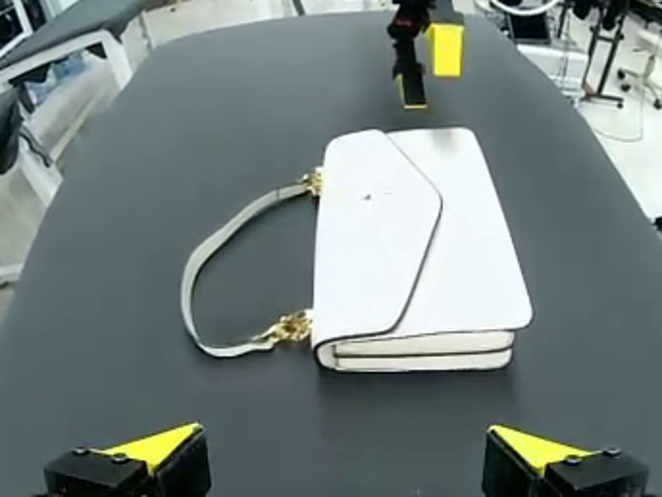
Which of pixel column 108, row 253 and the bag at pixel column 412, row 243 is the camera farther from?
Pixel column 108, row 253.
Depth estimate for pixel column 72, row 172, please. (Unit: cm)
Approx. 47.2cm.
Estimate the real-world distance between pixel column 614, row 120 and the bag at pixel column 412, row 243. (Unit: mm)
Approx. 2287mm.
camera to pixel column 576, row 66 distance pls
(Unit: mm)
Approx. 1642mm.
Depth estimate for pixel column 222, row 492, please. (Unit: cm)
Approx. 22.3cm.
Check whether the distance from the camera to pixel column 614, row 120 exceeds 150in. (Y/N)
N.
